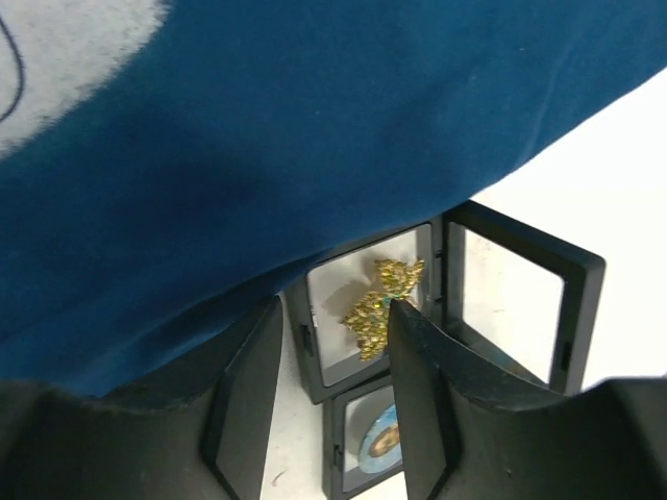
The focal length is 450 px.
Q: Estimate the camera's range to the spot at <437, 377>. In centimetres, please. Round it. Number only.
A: 8
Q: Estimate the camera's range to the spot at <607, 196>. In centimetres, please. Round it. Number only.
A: 26
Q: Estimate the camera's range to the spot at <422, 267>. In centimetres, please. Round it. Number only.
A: 19
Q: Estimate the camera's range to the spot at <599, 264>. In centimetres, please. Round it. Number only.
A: 13
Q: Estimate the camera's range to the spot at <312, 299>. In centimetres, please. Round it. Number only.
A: 17
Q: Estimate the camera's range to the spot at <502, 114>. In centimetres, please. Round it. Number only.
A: 18
